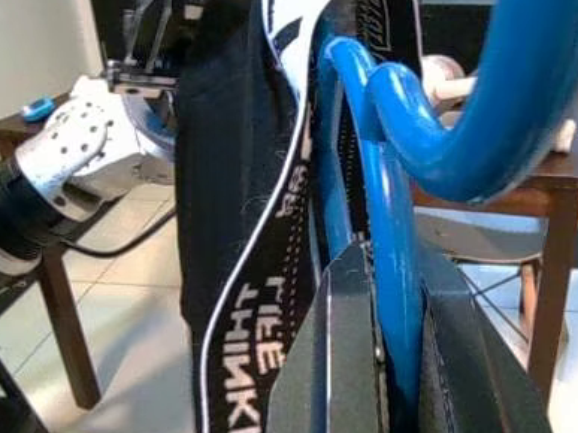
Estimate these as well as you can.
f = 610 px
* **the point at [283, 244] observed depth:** 14 centimeters
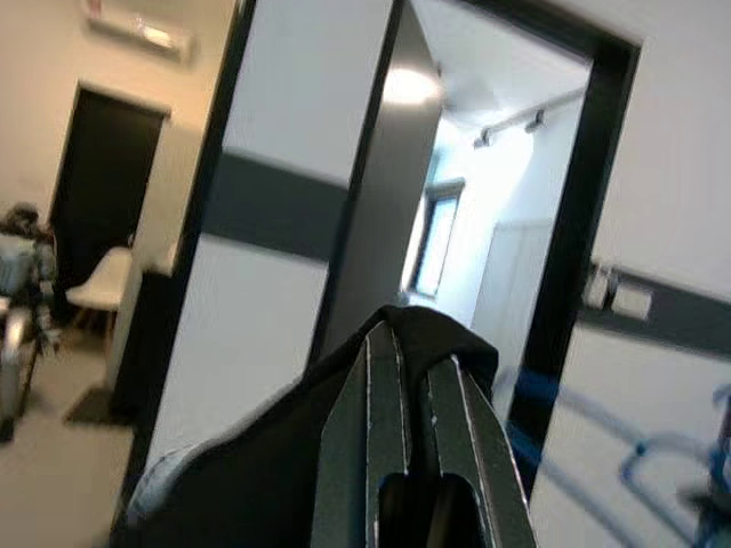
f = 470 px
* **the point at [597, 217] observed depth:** 135 centimeters
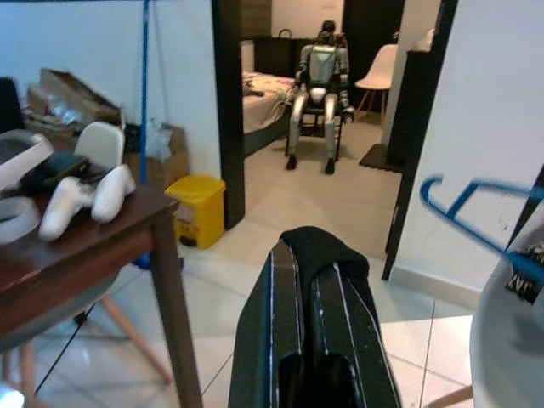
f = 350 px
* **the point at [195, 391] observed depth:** 77 centimeters
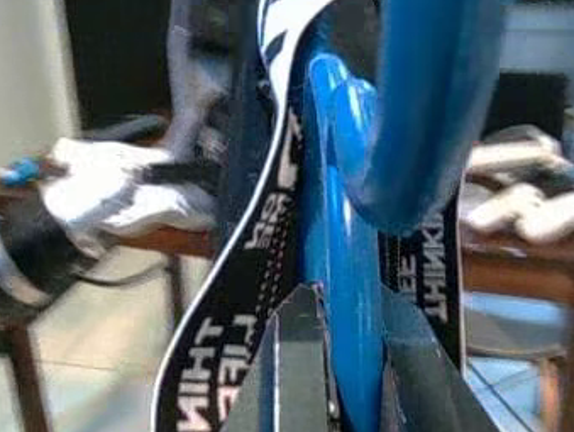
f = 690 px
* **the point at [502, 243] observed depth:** 84 centimeters
